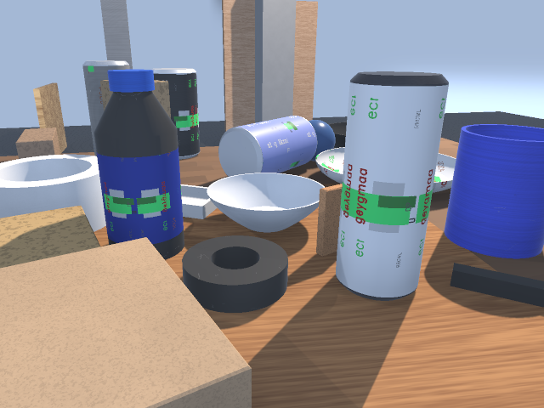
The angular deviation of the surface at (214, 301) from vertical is 0 deg.
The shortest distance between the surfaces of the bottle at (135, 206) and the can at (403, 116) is 0.12 metres.
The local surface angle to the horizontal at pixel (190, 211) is 90 deg.
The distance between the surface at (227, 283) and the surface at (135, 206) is 0.09 metres.
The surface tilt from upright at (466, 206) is 0 deg.
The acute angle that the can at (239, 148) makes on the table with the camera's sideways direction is 53 deg.
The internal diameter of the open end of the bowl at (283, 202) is 0.10 metres.
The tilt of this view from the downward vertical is 70 deg.
